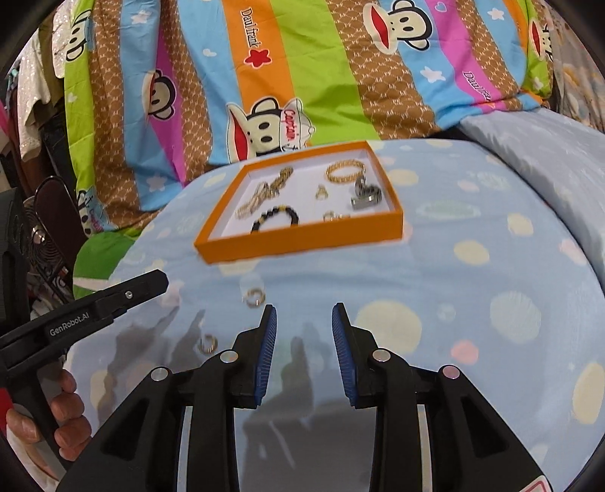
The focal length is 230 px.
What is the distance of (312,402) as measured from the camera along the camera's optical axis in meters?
0.125

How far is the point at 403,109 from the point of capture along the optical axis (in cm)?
39.1

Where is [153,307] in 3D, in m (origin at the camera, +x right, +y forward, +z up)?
(-0.172, 0.224, -0.061)

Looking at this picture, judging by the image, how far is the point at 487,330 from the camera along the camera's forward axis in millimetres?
120

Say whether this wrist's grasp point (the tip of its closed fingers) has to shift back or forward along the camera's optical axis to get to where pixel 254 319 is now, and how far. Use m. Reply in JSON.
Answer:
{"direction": "forward", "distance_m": 0.054}

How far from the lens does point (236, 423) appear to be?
0.405 feet

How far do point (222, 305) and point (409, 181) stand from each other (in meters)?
0.264

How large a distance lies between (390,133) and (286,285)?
430mm

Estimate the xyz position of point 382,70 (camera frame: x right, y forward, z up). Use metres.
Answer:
(0.184, 0.404, 0.433)

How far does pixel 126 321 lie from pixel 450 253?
357mm

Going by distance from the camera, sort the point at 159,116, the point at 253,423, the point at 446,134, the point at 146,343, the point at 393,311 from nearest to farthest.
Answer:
the point at 253,423 → the point at 393,311 → the point at 146,343 → the point at 446,134 → the point at 159,116

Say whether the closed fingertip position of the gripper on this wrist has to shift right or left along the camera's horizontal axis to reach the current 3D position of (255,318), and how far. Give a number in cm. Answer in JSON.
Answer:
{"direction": "left", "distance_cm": 4.1}

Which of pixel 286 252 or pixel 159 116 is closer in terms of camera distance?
pixel 286 252

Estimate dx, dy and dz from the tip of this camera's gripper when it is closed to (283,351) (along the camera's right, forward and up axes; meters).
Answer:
(-0.016, 0.028, -0.032)

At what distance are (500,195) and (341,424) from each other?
29.8 cm

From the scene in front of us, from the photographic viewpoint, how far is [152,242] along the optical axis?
0.335 meters

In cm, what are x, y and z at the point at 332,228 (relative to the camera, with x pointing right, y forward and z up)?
(2.5, 20.1, 2.3)

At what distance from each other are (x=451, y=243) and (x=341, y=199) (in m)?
0.140

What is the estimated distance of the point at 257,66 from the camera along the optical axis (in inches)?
17.27

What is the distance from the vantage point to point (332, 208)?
0.877 ft

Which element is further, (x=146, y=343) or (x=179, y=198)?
(x=179, y=198)

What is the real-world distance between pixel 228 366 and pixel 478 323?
0.159m

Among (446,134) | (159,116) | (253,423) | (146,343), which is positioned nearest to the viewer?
(253,423)

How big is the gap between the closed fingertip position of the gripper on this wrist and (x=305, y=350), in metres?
0.038

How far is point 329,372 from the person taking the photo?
13.8 centimetres

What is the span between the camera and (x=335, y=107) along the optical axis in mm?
467

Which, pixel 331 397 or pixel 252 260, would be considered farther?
pixel 252 260
